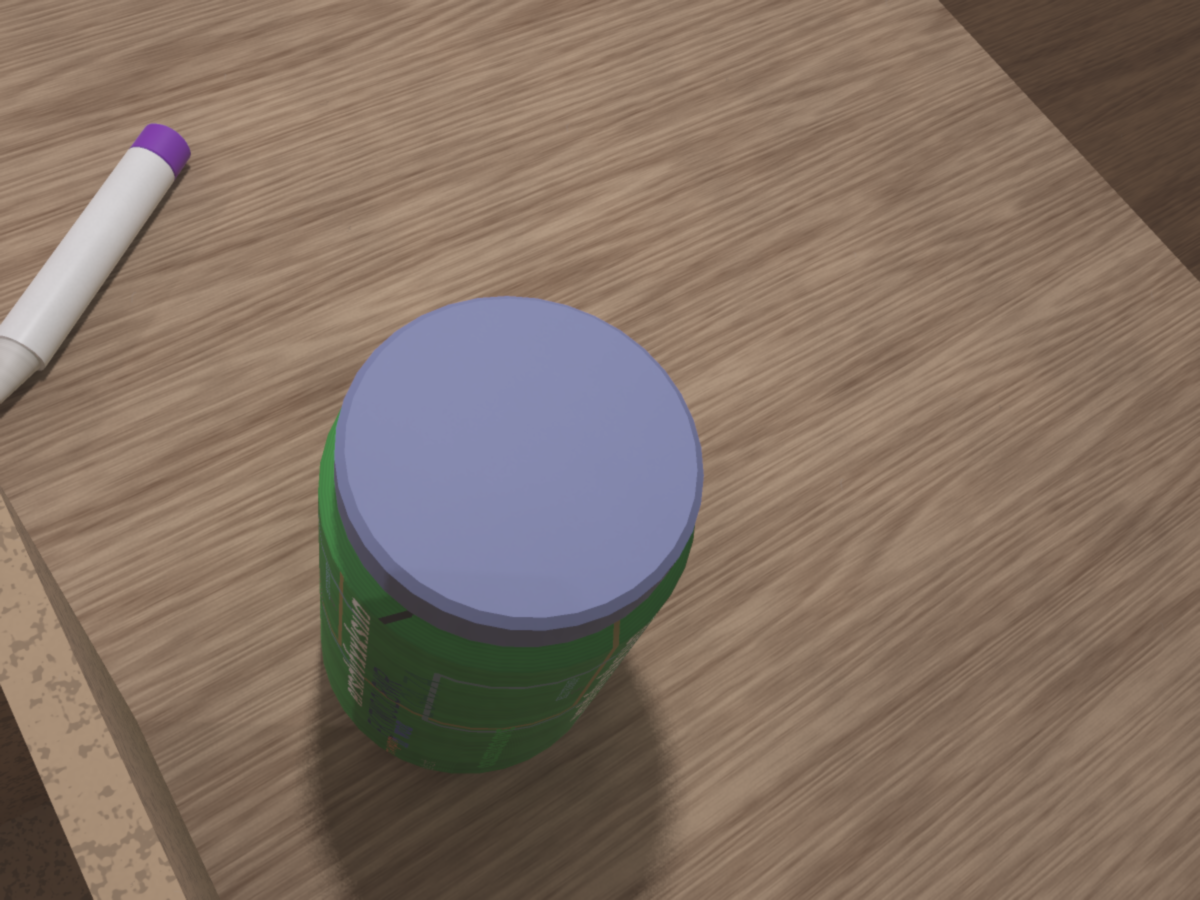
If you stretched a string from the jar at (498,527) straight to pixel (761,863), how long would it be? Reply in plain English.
It comes to 166 mm.

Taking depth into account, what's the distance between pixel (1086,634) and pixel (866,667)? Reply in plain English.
It's about 84 mm.

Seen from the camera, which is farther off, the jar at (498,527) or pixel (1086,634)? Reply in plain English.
Probably pixel (1086,634).

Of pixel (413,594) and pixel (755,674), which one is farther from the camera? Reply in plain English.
Pixel (755,674), I'd say.

